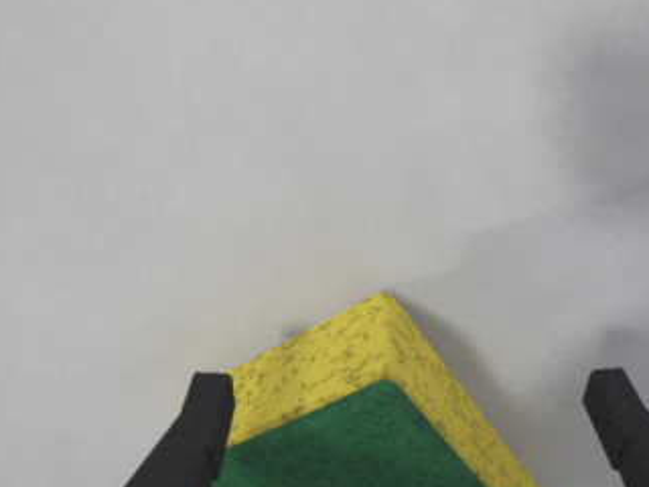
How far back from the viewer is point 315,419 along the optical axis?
11.5 centimetres

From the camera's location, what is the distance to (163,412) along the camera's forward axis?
168mm

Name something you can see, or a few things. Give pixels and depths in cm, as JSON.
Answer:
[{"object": "sponge", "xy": [378, 485], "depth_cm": 12.1}]

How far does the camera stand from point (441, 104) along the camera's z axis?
12.0cm

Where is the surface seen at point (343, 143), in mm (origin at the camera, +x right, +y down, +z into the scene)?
(4, -21, 126)

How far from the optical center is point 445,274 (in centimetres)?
14.0

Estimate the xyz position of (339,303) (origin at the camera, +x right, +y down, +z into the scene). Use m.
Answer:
(0.004, 0.015, 0.145)

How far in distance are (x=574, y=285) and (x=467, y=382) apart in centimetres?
3.9

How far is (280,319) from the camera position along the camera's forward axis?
0.488ft

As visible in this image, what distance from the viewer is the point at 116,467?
0.602ft

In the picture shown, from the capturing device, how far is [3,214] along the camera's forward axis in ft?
0.461

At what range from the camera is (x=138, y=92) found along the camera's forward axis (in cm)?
12.3
